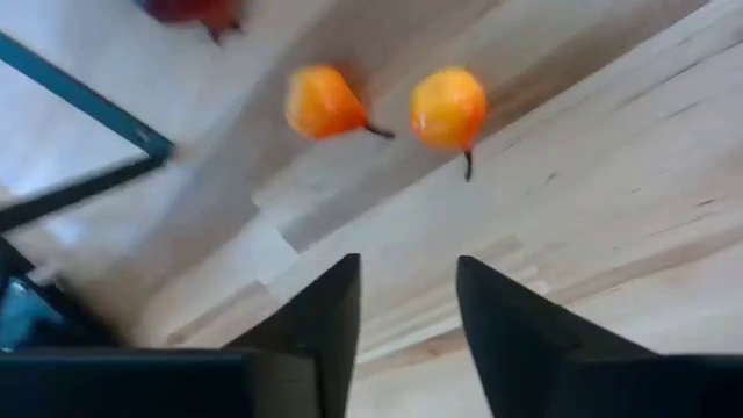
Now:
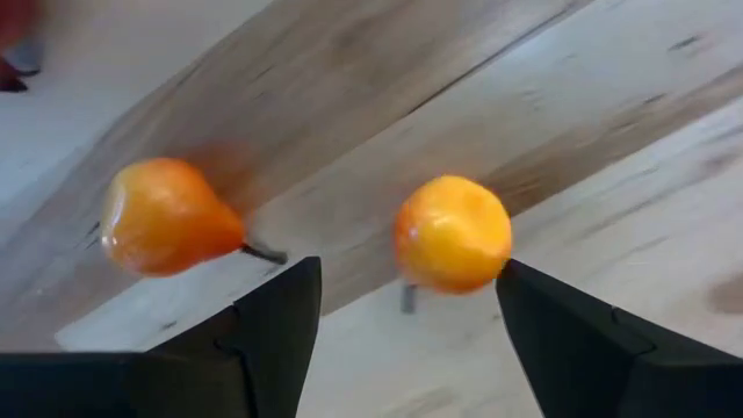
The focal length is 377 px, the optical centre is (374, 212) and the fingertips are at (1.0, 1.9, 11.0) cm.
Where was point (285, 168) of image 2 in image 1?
[393, 69]
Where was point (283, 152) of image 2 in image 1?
[393, 57]
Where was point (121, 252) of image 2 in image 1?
[299, 124]
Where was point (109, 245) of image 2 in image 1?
[291, 120]
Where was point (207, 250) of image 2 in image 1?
[346, 126]
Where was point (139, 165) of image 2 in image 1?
[305, 71]
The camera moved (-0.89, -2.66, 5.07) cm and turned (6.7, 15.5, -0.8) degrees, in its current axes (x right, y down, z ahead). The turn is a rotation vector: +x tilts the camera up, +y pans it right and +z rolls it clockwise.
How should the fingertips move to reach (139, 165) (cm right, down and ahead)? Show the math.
Same point in image 1: (305, 71)
Lens distortion: small
With the camera's turn undone = (305, 71) rotated by (-6.7, -15.5, 0.8) degrees = (198, 108)
Parallax in x = 198 − 139 = 59 px
Pixels from centre = 198 − 374 = -176 px
Depth = (focal length × move right − pixels from centre × move ahead) ÷ parallax = (377 × (-0.89) − (-176) × 5.07) ÷ 59 = (-335.53 − (-892.32)) ÷ 59 = 556.79 ÷ 59 = 9.4 cm
Right of the camera = (x − centre x) × depth ÷ focal length = (139 − 374) × 9.4 ÷ 377 = -5.9 cm
Down from the camera = (y − centre y) × depth ÷ focal length = (165 − 212) × 9.4 ÷ 377 = -1.2 cm
Offset = (right, down, depth) − fingertips = (-5.9, -1.2, 9.4) − (1.0, 1.9, 11.0) = (-6.9, -3.1, -1.6) cm
If I closed now, would that point be between the fingertips? no
